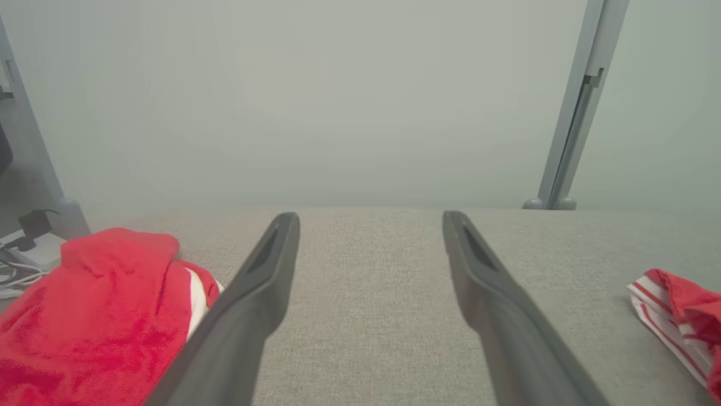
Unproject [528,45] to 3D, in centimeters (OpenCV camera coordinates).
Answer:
(29.0, -27.1, 59.6)

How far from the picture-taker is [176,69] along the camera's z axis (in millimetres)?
610

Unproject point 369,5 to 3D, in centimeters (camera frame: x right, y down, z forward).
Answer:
(1.5, -32.0, 57.1)

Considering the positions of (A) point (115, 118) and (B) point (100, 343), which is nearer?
(B) point (100, 343)

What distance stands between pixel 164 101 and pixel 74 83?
0.492ft

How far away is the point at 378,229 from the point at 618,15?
22.95 inches

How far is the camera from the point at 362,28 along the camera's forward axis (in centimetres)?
58.6

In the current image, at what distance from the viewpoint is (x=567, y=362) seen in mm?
60

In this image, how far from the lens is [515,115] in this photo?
65.1cm

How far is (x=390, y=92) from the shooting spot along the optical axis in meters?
0.632

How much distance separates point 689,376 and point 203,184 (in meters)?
0.731

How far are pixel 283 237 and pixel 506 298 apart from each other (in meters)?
0.055

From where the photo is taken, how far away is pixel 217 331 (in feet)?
0.223

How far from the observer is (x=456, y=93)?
0.633 m

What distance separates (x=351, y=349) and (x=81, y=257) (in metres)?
0.202

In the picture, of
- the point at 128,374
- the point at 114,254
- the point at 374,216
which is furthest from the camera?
the point at 374,216

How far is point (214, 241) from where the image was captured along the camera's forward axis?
0.372 meters

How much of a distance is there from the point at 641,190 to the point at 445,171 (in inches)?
17.05

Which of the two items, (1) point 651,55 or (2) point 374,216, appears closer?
(2) point 374,216

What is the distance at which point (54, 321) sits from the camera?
0.733ft

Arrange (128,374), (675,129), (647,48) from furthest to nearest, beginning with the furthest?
(675,129), (647,48), (128,374)

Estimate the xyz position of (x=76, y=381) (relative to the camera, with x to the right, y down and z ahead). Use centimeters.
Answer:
(-15.3, 9.7, 19.5)

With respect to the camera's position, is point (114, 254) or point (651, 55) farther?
point (651, 55)
